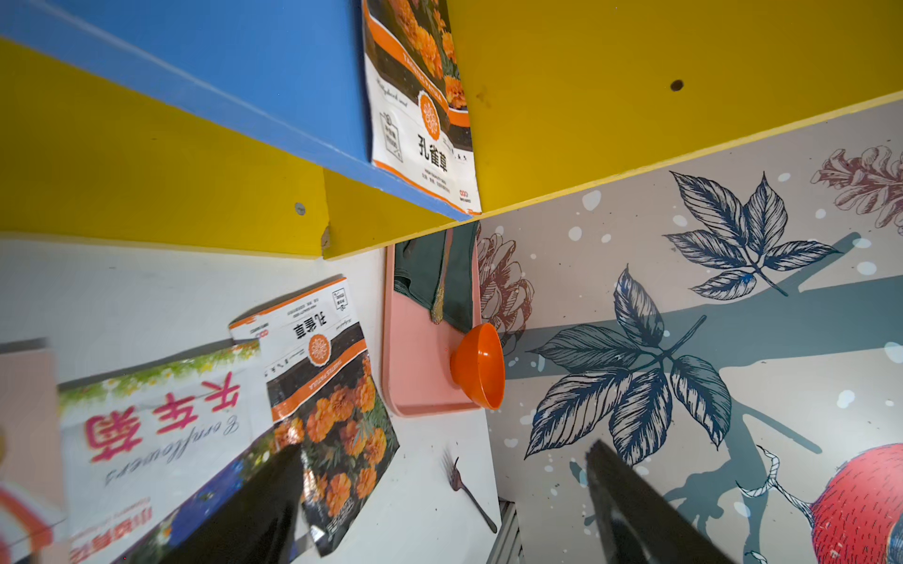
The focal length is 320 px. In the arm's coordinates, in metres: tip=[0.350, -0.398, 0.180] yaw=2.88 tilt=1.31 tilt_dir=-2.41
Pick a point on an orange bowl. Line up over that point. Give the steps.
Orange bowl: pixel (478, 359)
Where the gripper would land: (159, 453)
Error right in the picture: about 0.291 m
Error up in the picture: about 0.099 m
Picture right, in the arm's axes = (cos(yaw), sin(yaw)) = (cos(2.88), sin(2.88)) = (-0.966, 0.259)
Picture up, in the arm's axes = (-sin(yaw), cos(yaw)) = (-0.259, -0.966)
Move = error right * picture right + error up * picture up = 0.291 * (-0.966, 0.259) + 0.099 * (-0.259, -0.966) = (-0.307, -0.020) m
New position = tip + move = (0.350, -0.398) + (-0.307, -0.020) = (0.043, -0.418) m
Distance to move = sqrt((-0.307)^2 + (-0.020)^2) = 0.308 m
Lined up before the move (within 0.02 m)? 0.308 >= 0.02, so no
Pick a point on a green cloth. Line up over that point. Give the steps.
Green cloth: pixel (459, 312)
Where the gripper would land: (159, 453)
Error right in the picture: about 0.341 m
Error up in the picture: about 0.184 m
Picture right, in the arm's axes = (cos(yaw), sin(yaw)) = (cos(2.88), sin(2.88)) = (-0.966, 0.259)
Picture up, in the arm's axes = (-sin(yaw), cos(yaw)) = (-0.259, -0.966)
Move = error right * picture right + error up * picture up = 0.341 * (-0.966, 0.259) + 0.184 * (-0.259, -0.966) = (-0.377, -0.089) m
New position = tip + move = (0.350, -0.398) + (-0.377, -0.089) = (-0.027, -0.487) m
Distance to move = sqrt((-0.377)^2 + (-0.089)^2) = 0.387 m
Lined up before the move (within 0.02 m)? 0.387 >= 0.02, so no
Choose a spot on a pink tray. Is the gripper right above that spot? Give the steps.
Pink tray: pixel (421, 390)
Where the gripper would land: (159, 453)
Error right in the picture: about 0.247 m
Error up in the picture: about 0.061 m
Picture right, in the arm's axes = (cos(yaw), sin(yaw)) = (cos(2.88), sin(2.88)) = (-0.966, 0.259)
Picture up, in the arm's axes = (-sin(yaw), cos(yaw)) = (-0.259, -0.966)
Move = error right * picture right + error up * picture up = 0.247 * (-0.966, 0.259) + 0.061 * (-0.259, -0.966) = (-0.254, 0.005) m
New position = tip + move = (0.350, -0.398) + (-0.254, 0.005) = (0.096, -0.393) m
Distance to move = sqrt((-0.254)^2 + 0.005^2) = 0.254 m
Lined up (within 0.02 m)? 0.254 >= 0.02, so no
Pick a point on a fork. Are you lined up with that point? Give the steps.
Fork: pixel (456, 480)
Where the gripper would land: (159, 453)
Error right in the picture: about 0.351 m
Error up in the picture: about -0.033 m
Picture right, in the arm's axes = (cos(yaw), sin(yaw)) = (cos(2.88), sin(2.88)) = (-0.966, 0.259)
Picture up, in the arm's axes = (-sin(yaw), cos(yaw)) = (-0.259, -0.966)
Move = error right * picture right + error up * picture up = 0.351 * (-0.966, 0.259) + (-0.033) * (-0.259, -0.966) = (-0.331, 0.123) m
New position = tip + move = (0.350, -0.398) + (-0.331, 0.123) = (0.019, -0.275) m
Distance to move = sqrt((-0.331)^2 + 0.123^2) = 0.353 m
Lined up (within 0.02 m)? 0.353 >= 0.02, so no
